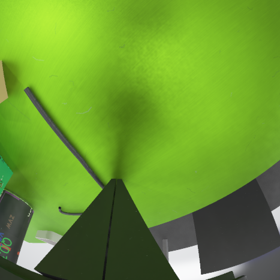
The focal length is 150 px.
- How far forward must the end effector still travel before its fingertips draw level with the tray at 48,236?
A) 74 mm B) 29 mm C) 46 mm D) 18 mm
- C)
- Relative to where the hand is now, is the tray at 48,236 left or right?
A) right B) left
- B)
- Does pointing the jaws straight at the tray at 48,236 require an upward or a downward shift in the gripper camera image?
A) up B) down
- B)
